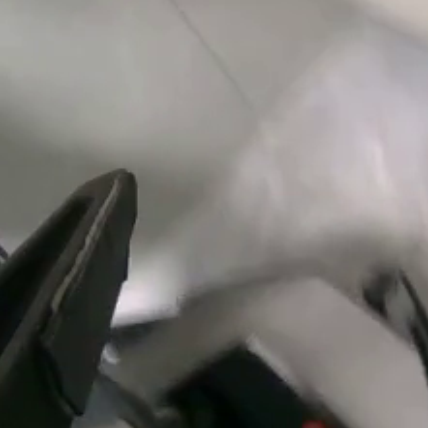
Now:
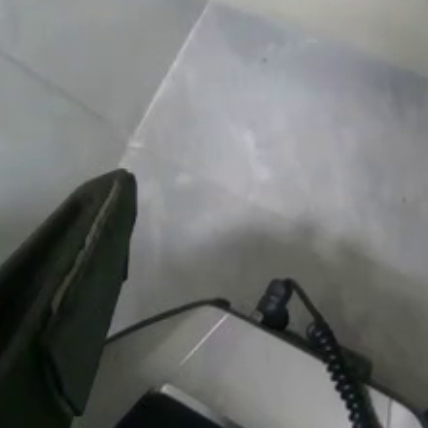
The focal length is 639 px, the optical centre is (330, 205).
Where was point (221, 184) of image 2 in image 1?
[342, 187]
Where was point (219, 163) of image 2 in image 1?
[344, 167]
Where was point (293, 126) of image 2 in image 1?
[424, 145]
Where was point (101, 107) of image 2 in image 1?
[251, 87]
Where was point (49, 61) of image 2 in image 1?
[219, 30]
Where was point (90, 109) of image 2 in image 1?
[241, 86]
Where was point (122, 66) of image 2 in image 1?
[279, 55]
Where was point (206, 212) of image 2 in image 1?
[321, 210]
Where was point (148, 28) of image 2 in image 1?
[311, 25]
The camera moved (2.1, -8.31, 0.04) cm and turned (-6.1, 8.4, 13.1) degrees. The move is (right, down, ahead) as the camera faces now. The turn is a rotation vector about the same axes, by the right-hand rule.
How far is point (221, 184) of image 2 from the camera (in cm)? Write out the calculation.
In image 1: (342, 187)
Lens distortion: small
Corrected for the turn = (342, 187) rotated by (6.1, -8.4, -13.1) degrees = (236, 127)
Shift in y = 127 - 184 = -57 px
Pixels from centre = 127 - 205 = -78 px
Depth = (focal length * move down - pixels from centre * move ahead) / shift = (639 * (-8.31) - (-78) * 0.04) / (-57) = (-5310.09 - (-3.12)) / (-57) = -5306.97 / (-57) = 93.1 cm
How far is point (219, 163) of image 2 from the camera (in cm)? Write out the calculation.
In image 1: (344, 167)
Lens distortion: small
Corrected for the turn = (344, 167) rotated by (6.1, -8.4, -13.1) degrees = (233, 106)
Shift in y = 106 - 163 = -57 px
Pixels from centre = 106 - 205 = -99 px
Depth = (focal length * move down - pixels from centre * move ahead) / shift = (639 * (-8.31) - (-99) * 0.04) / (-57) = (-5310.09 - (-3.96)) / (-57) = -5306.13 / (-57) = 93.1 cm
